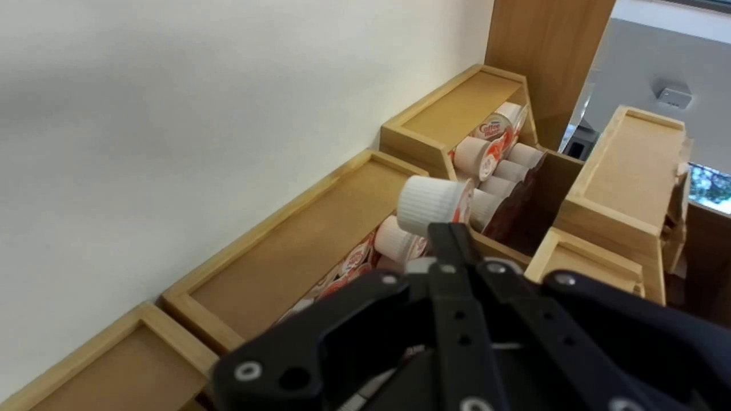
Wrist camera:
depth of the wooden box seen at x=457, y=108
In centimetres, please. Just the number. 32.8
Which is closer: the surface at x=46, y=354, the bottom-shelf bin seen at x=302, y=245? surface at x=46, y=354
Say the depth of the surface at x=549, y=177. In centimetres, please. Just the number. 40.2
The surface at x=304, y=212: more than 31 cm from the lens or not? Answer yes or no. no
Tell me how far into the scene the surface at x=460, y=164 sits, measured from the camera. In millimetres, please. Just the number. 339
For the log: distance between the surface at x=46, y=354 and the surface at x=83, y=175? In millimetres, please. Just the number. 71
